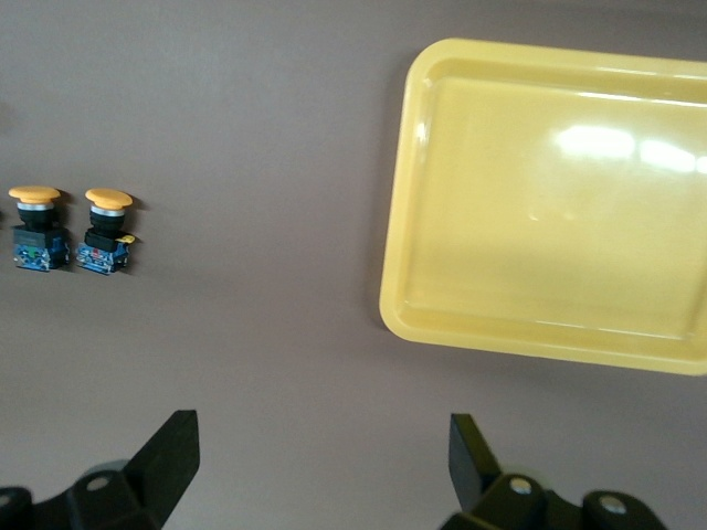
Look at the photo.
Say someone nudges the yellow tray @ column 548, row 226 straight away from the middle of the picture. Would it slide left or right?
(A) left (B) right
B
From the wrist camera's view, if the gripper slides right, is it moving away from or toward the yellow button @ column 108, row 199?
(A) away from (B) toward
A
